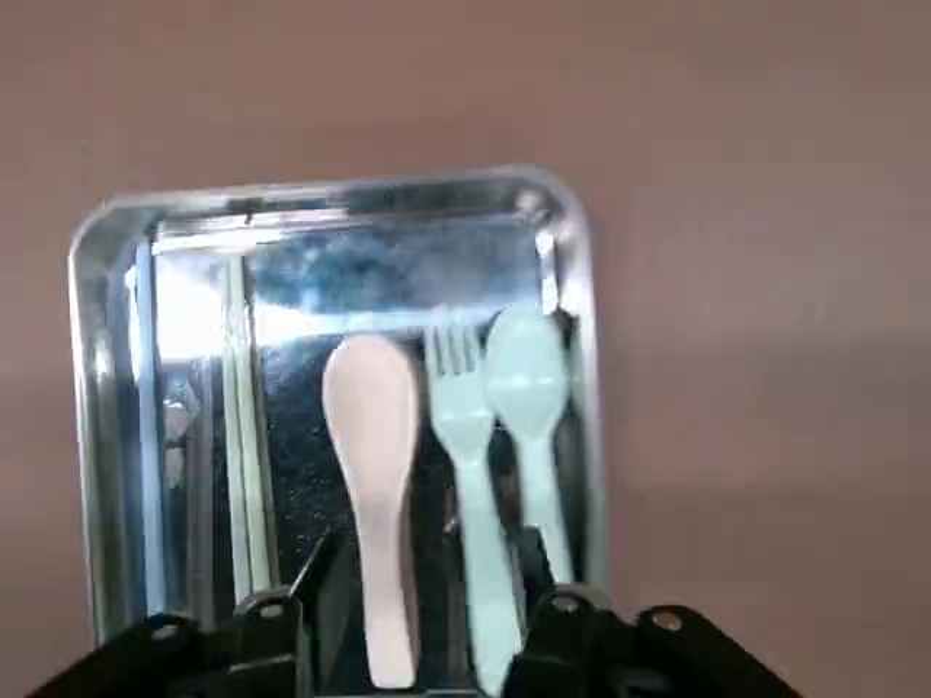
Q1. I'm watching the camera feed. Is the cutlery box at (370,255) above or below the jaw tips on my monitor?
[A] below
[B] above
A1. B

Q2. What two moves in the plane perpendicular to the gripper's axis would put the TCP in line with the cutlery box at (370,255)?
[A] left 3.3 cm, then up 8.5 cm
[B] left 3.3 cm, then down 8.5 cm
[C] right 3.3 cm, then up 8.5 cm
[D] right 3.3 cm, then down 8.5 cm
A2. A

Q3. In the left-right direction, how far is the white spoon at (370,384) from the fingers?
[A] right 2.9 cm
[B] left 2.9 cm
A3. B

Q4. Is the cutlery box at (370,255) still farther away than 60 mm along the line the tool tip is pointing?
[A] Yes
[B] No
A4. A

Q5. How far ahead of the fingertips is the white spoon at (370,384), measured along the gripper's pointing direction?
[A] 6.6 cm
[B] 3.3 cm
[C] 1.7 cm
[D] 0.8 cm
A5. A

